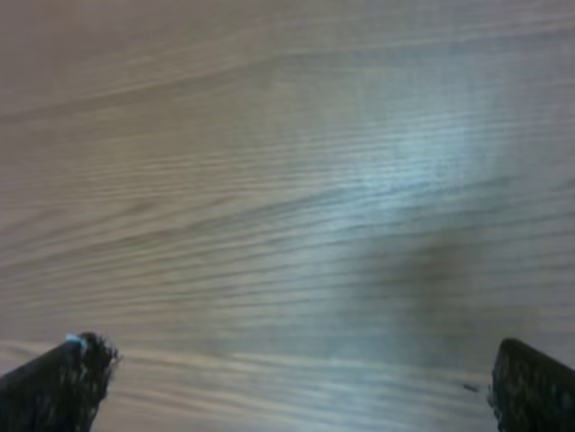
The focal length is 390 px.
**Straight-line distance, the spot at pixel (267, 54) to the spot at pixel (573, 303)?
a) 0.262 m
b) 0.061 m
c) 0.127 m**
a

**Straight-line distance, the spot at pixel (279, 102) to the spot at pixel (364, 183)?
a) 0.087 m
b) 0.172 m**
a

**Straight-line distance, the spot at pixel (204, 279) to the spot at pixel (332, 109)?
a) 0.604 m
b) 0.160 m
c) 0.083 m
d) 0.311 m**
b

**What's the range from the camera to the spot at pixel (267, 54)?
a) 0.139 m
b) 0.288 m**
b

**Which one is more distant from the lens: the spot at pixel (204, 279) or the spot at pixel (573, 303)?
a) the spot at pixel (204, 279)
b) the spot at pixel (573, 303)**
a

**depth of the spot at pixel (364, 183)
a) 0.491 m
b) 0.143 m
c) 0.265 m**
c

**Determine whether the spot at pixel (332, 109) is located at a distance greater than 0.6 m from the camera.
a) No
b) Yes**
a

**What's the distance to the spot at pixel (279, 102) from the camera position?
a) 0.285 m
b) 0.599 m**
a

